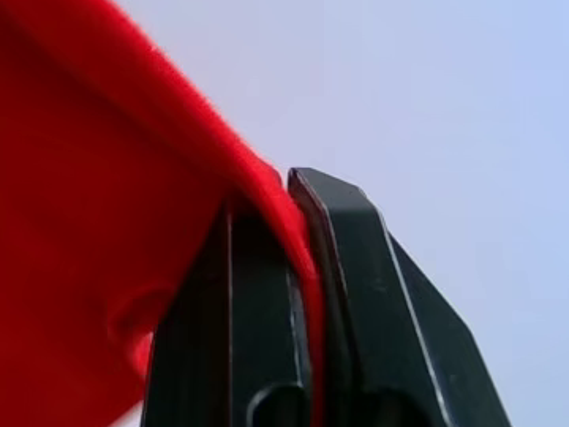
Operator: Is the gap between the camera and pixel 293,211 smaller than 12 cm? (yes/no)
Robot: yes
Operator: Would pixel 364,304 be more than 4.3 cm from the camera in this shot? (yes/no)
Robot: yes
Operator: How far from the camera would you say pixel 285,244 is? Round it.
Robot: 7 cm
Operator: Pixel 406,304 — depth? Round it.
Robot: 7 cm
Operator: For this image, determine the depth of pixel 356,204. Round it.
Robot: 8 cm
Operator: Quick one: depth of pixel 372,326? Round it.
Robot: 6 cm
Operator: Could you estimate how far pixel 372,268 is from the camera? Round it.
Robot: 7 cm
